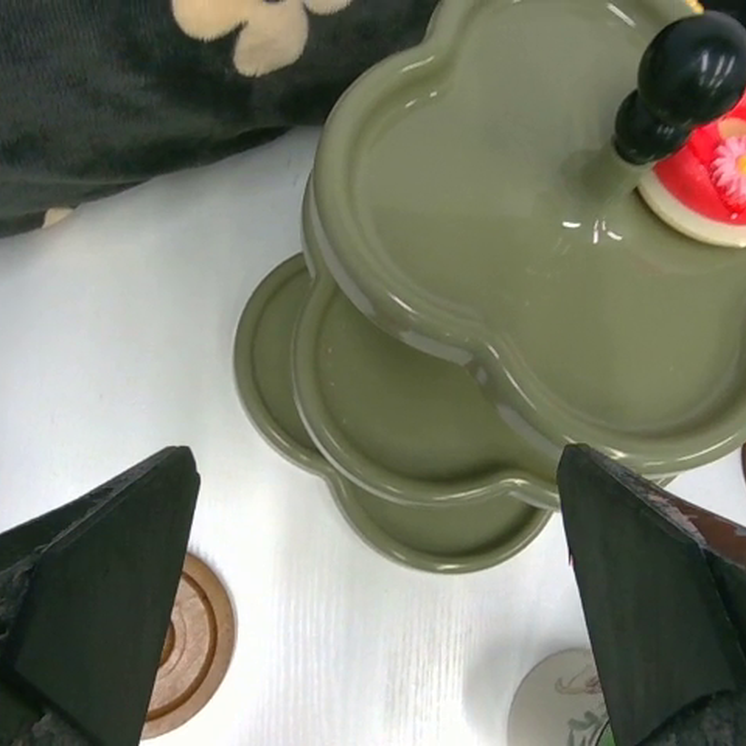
<question>With y growing downward, would a filter keeping objects whose y is smaller than the y of the red donut keep the knob?</question>
<answer>Yes.</answer>
<question>When a scanner sweeps this picture from top to bottom, does it reach the red donut later than the knob?</question>
<answer>Yes.</answer>
<question>If I flick the knob sideways toward whichever left-or-right border of the image is farthest, does it go right or left?</question>
<answer>Left.</answer>
